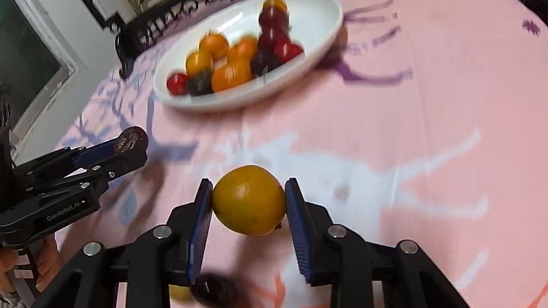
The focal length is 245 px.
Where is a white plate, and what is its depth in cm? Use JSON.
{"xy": [314, 16], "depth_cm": 29.3}
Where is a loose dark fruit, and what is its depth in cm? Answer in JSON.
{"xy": [216, 291], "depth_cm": 11.3}
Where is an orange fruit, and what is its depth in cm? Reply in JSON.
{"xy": [249, 200], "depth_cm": 10.7}
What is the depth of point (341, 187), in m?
0.150
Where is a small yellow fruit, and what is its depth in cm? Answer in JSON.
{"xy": [179, 292], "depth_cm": 12.8}
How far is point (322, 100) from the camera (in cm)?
20.8
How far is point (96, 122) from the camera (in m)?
0.406
